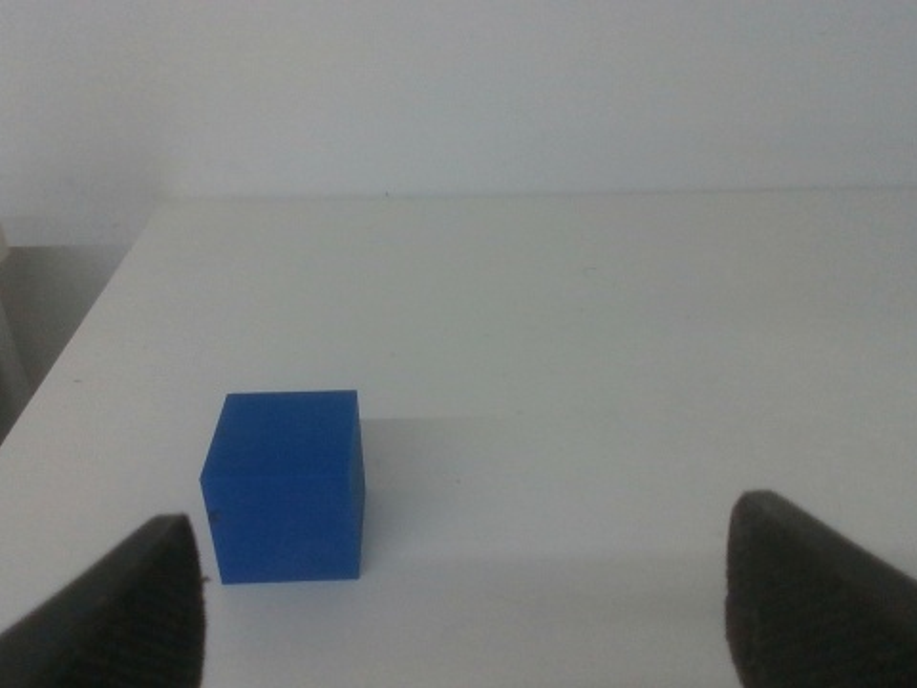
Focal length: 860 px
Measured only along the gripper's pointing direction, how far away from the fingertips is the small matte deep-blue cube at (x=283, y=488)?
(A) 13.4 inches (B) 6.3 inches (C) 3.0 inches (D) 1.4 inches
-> B
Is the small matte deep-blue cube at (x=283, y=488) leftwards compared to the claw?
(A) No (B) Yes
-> B
